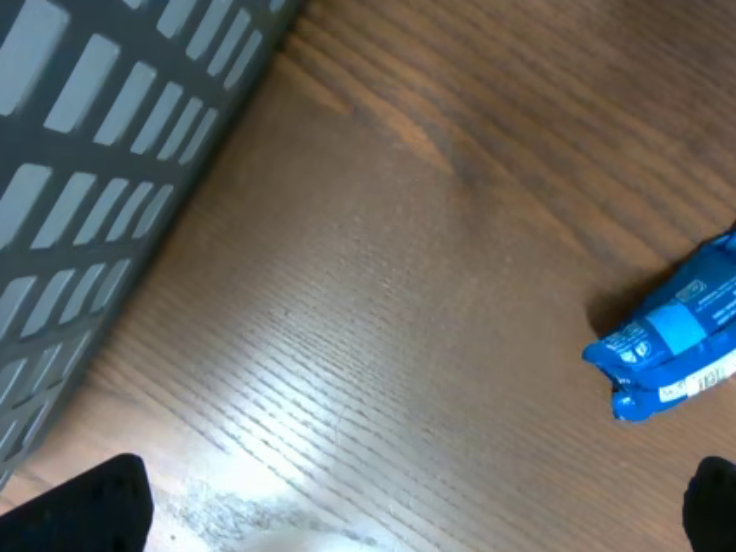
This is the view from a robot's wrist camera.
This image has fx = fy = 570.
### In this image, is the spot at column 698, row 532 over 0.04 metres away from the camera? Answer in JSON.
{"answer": true}

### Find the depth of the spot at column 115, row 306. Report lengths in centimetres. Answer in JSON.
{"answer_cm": 27.5}

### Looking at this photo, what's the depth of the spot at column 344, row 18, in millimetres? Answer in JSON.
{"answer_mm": 281}

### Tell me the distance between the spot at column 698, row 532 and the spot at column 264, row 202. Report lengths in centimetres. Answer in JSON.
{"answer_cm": 24.2}

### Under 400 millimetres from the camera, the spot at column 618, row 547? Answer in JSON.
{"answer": true}

